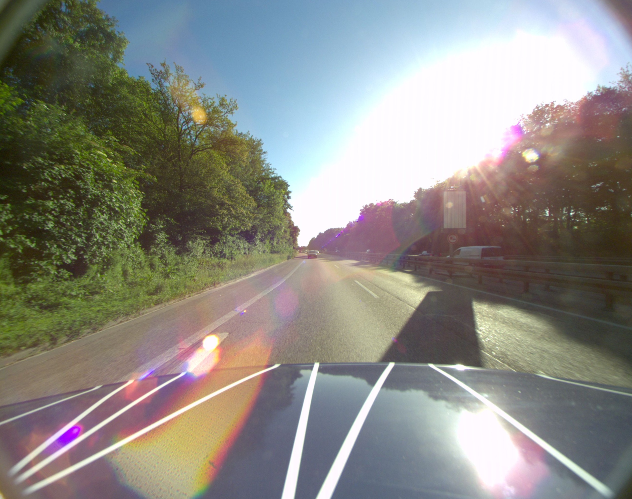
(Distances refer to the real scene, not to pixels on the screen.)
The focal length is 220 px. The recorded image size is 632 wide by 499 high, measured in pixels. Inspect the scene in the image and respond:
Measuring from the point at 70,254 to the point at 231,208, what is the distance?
10095 mm

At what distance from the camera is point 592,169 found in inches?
676

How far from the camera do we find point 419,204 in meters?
49.8

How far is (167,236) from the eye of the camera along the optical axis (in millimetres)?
13855

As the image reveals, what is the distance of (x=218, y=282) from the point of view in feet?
35.6

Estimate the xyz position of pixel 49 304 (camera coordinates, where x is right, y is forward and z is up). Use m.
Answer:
(-7.28, 6.03, -1.42)

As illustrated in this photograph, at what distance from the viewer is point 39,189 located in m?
6.23

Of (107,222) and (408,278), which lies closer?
(107,222)

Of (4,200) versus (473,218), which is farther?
(473,218)

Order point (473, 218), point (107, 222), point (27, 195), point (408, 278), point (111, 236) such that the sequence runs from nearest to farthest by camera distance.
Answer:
point (27, 195) < point (107, 222) < point (111, 236) < point (408, 278) < point (473, 218)

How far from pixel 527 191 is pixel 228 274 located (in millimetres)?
29603

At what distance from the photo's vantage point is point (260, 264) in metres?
20.2

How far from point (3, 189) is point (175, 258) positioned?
7.61 m

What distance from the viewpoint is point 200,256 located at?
16009mm

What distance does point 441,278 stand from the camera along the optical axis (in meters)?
11.8

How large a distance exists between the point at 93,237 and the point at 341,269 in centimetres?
1454

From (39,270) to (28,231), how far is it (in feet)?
4.09

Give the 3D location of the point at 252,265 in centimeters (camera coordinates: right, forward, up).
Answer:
(-532, 1826, -114)

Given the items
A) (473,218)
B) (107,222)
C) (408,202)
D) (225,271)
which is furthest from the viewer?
(408,202)

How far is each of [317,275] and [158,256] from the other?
9.16m

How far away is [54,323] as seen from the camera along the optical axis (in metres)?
5.04

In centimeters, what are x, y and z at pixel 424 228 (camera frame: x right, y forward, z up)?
(1855, 3825, 410)
